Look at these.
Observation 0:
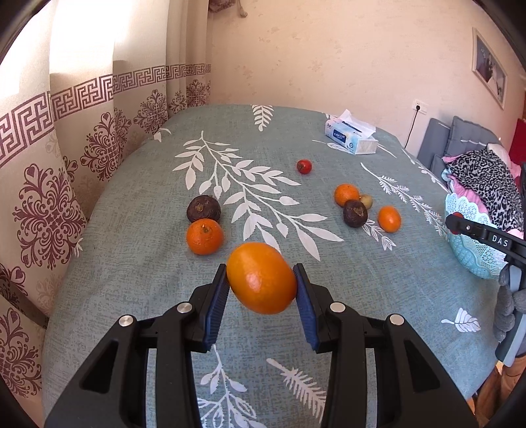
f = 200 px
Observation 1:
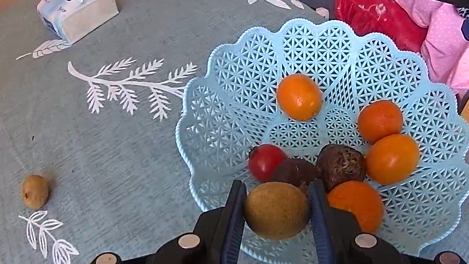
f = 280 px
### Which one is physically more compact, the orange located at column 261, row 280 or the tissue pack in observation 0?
The orange

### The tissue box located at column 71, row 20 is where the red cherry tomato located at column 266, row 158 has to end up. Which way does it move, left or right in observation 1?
Left

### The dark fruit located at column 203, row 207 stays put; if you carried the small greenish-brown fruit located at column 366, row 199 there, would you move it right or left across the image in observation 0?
Left

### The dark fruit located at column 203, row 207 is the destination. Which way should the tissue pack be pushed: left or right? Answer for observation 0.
Left

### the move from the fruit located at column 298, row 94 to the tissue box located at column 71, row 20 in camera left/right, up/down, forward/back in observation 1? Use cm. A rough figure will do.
28 centimetres left, 11 centimetres up, 5 centimetres forward

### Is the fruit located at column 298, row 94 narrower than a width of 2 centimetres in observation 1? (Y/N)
N

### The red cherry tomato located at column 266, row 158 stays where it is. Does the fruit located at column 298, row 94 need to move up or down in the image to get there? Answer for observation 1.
Down

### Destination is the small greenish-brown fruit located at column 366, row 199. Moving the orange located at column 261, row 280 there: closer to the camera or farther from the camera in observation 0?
Farther

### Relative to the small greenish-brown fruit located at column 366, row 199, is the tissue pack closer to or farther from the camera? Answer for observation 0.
Farther

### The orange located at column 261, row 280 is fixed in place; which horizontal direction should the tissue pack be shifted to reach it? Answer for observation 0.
Left

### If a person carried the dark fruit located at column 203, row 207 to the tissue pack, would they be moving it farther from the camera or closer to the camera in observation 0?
Farther

